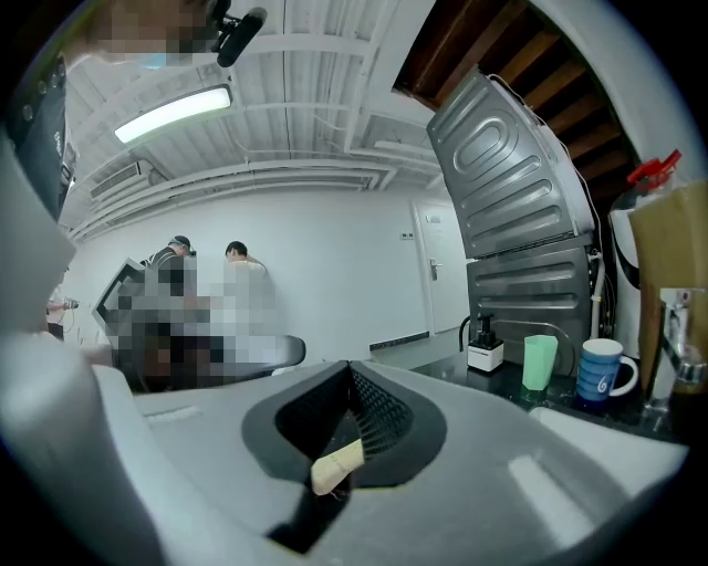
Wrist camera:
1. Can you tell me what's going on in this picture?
A wide-angle view from a gripper shows a white-walled room with people in the background and a counter holding cups, a pump bottle and a tap beside stacked metal-panelled appliances.
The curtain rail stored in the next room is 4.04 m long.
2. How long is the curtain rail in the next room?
4.04 m
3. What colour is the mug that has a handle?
The mug is blue and white.
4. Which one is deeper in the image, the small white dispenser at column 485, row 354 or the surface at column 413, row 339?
surface at column 413, row 339
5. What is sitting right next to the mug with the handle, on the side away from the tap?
A green cup is next to the mug.
